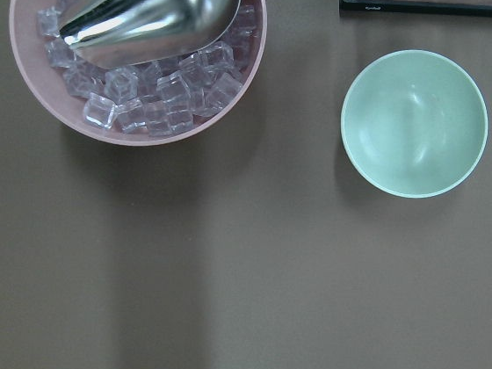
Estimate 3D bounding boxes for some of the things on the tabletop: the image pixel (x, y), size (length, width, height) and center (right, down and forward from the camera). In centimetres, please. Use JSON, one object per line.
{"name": "light green bowl", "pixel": [414, 123], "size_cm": [13.3, 12.9, 5.0], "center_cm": [15.8, -5.6, 38.7]}

